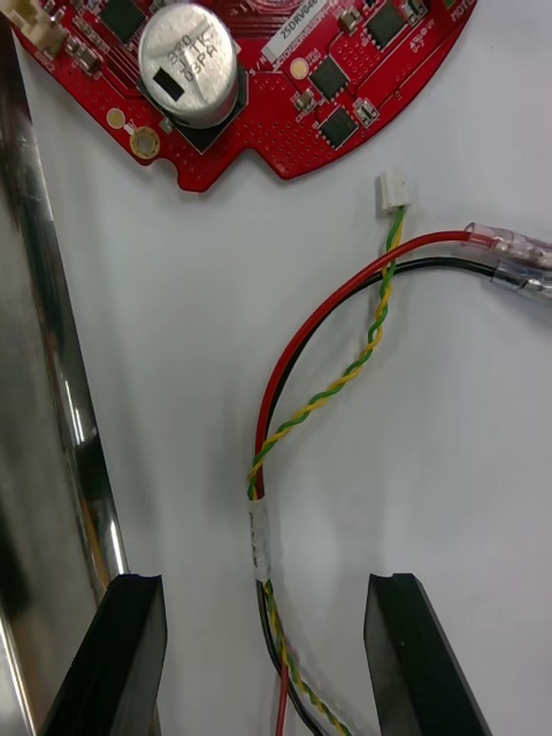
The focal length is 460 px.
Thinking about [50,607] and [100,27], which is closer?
[100,27]

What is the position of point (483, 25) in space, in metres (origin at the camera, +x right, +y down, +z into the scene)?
(0.042, -0.066, 0.087)

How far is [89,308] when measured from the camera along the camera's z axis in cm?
10.7

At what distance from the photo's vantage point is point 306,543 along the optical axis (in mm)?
117

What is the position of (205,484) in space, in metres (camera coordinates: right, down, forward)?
(-0.015, 0.030, 0.115)

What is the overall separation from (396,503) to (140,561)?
70 millimetres

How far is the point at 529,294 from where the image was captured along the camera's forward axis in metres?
0.095

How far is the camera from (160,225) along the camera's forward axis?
101 mm

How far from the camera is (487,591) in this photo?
0.382ft

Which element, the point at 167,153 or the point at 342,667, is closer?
the point at 167,153

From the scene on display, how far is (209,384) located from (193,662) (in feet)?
0.275

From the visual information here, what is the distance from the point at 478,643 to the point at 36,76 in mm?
173

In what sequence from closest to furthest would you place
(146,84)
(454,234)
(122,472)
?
(146,84) < (454,234) < (122,472)

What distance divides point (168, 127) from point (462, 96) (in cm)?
5.9

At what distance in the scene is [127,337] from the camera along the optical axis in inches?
4.24

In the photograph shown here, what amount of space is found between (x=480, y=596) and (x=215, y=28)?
0.452 ft

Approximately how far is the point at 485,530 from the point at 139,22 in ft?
0.439

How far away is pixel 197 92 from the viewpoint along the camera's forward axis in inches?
2.89

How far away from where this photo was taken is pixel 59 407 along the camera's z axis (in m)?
0.106

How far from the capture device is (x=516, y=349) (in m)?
0.101

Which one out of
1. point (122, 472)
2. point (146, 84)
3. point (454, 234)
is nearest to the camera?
point (146, 84)

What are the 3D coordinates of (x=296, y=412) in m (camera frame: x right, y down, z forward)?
(0.007, 0.011, 0.108)

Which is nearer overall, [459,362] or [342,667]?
[459,362]
